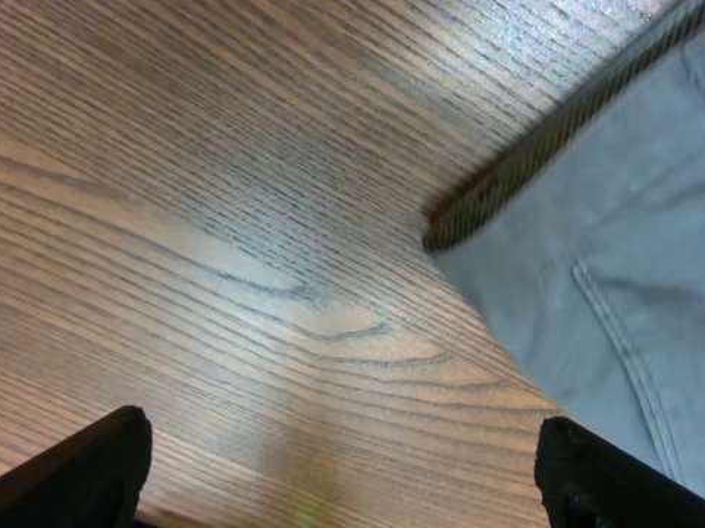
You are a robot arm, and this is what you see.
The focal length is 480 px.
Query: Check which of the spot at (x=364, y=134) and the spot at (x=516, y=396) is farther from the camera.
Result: spot at (x=516, y=396)
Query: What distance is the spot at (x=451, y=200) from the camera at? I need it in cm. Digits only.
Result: 17.7
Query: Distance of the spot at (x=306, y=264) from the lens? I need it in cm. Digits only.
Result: 19.5
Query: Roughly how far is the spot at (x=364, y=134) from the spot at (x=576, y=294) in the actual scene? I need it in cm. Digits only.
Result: 10.6
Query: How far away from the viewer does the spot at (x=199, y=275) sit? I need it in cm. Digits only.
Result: 20.1
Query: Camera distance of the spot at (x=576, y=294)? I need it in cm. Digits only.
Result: 19.3
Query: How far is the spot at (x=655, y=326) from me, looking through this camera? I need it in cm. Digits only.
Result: 19.7
